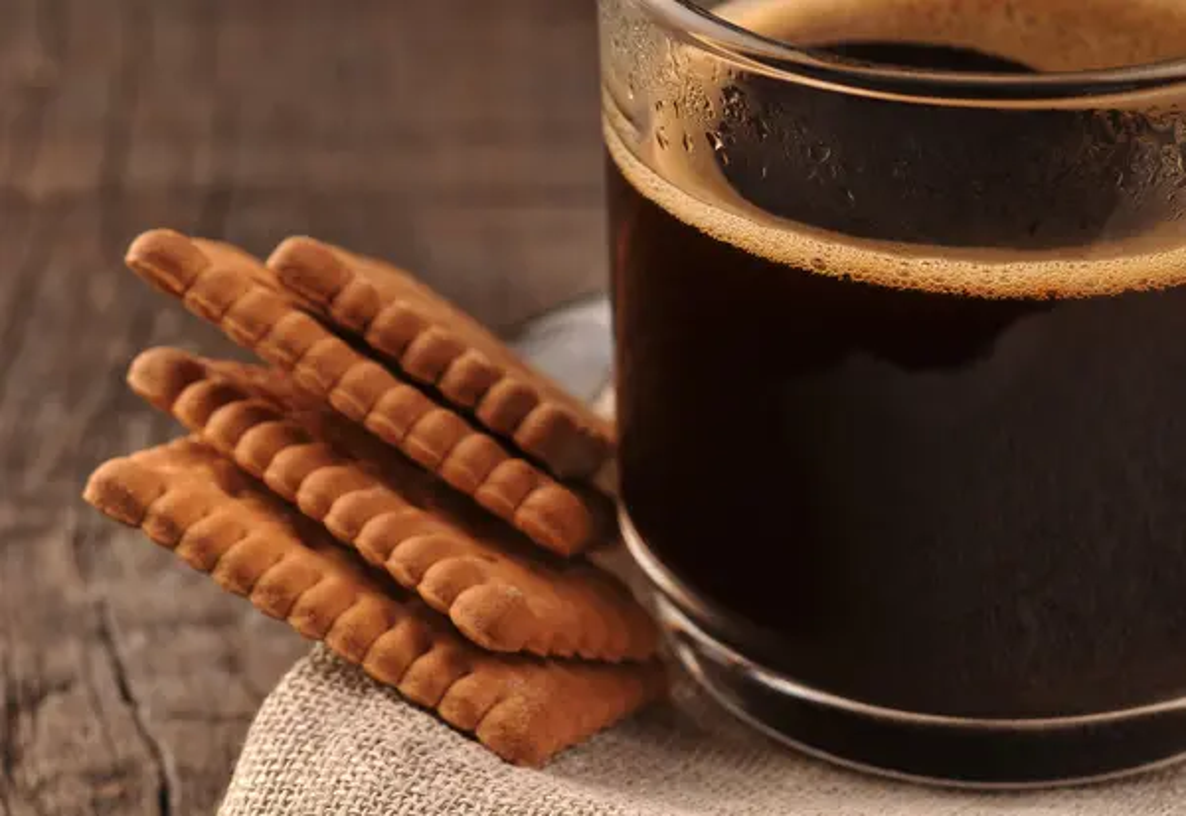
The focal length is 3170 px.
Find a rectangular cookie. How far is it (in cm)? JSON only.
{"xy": [358, 605], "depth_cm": 33.8}
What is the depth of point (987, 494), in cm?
32.1
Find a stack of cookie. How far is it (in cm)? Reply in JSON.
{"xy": [390, 492], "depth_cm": 34.6}
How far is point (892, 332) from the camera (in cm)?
31.5
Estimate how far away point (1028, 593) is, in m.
0.326
